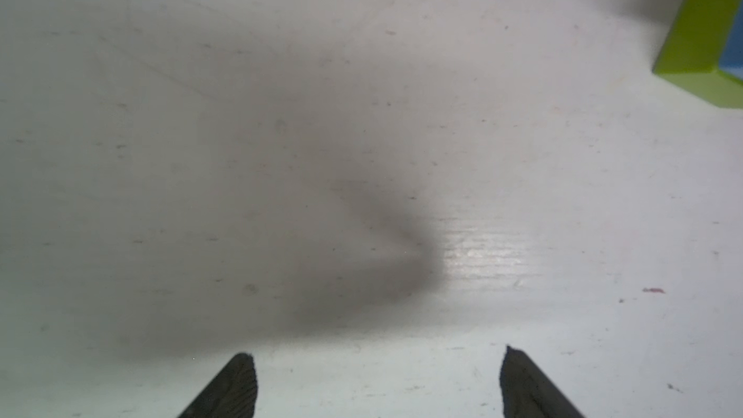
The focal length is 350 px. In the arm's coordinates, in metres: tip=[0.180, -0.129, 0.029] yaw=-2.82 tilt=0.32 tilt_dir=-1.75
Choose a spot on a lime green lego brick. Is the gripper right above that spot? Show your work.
Lime green lego brick: at (697, 37)
Spot straight below the gripper: (371, 317)
Offset right in the picture ≈ 0.094 m
Offset up in the picture ≈ 0.083 m
Picture right, in the arm's axes = (cos(yaw), sin(yaw)) = (cos(-2.82), sin(-2.82)) = (-0.949, -0.316)
Picture up, in the arm's axes = (-sin(yaw), cos(yaw)) = (0.316, -0.949)
Move = offset right · picture right + offset up · picture up = 0.094 · (-0.949, -0.316) + 0.083 · (0.316, -0.949) = (-0.063, -0.108) m
Target = tip + move = (0.180, -0.129) + (-0.063, -0.108) = (0.117, -0.237) m
Distance to move = √((-0.063)² + (-0.108)²) = 0.125 m
Lined up (within 0.02 m)? 0.125 ≥ 0.02, so no
